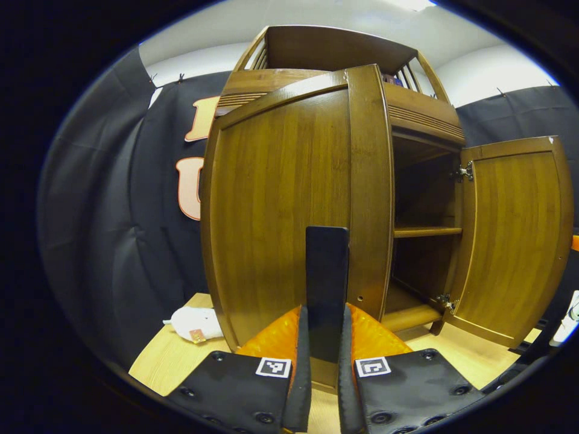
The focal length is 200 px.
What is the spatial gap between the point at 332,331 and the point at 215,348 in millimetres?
426

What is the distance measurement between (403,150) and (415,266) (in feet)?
1.367

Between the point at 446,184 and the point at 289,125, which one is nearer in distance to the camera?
the point at 289,125

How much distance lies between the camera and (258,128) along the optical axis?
213mm

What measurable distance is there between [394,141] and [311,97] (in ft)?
0.868

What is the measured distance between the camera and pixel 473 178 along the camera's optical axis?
26.8 centimetres

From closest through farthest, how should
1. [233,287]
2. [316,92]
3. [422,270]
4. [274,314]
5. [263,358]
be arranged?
[263,358], [316,92], [274,314], [233,287], [422,270]

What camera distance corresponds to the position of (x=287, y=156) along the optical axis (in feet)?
0.628

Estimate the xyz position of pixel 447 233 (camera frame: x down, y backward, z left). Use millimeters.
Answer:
(41, -313, -337)

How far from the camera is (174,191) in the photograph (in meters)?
0.753

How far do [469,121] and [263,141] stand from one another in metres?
1.447

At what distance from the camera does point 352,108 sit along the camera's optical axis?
0.137 meters

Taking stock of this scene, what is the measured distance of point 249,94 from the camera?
28.4cm

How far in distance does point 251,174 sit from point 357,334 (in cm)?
20.9

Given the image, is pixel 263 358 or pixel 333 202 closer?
pixel 263 358

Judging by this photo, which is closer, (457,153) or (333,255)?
(333,255)

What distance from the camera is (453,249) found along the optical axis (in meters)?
0.343

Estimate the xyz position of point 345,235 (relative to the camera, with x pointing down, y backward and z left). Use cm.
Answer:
(1.2, -10.9, -3.2)

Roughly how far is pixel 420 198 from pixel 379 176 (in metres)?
0.487

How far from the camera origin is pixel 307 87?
0.166 metres

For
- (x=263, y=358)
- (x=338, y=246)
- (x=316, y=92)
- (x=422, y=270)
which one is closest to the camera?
(x=263, y=358)

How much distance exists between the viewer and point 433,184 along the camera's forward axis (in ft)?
1.381

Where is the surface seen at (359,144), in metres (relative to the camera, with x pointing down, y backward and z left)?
(-0.068, -0.139, -0.054)
